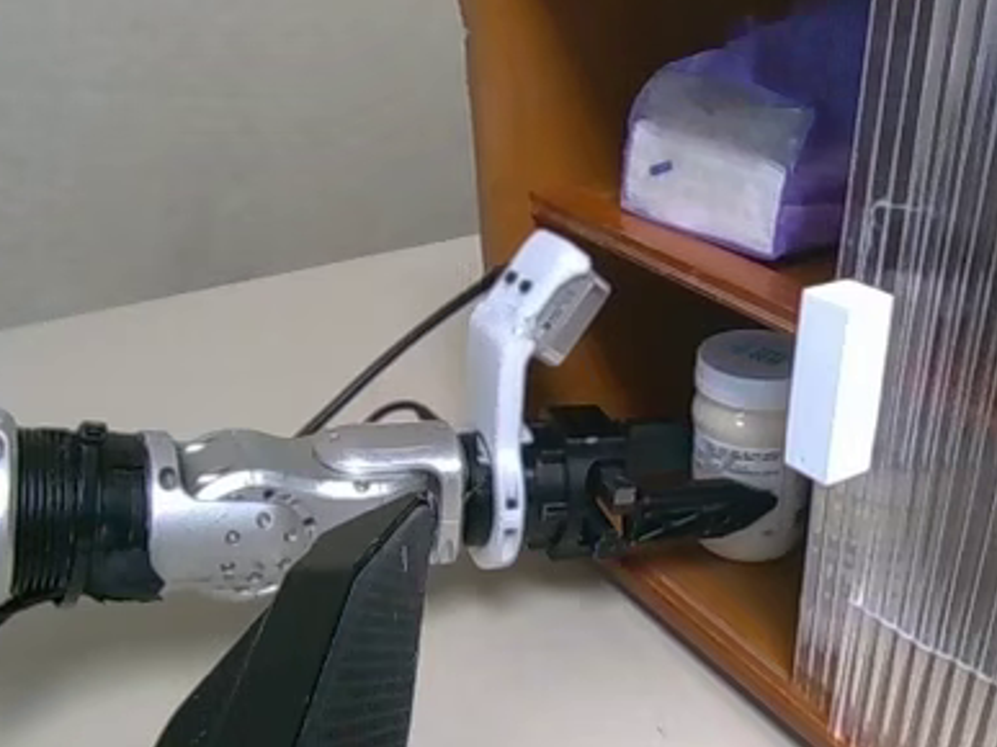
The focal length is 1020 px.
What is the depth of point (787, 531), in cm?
39.8
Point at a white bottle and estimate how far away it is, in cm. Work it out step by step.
Location: (745, 367)
Edge pixels: (735, 333), (759, 559)
Size in pixels = √((759 − 735)² + (559 − 333)²) = 227 px
Physical size ≈ 8.8 cm
Depth = focal length × physical size / size in pixels = 1020 × 8.8 / 227 = 39.5 cm
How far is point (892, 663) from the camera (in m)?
0.300
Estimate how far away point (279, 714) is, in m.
0.072
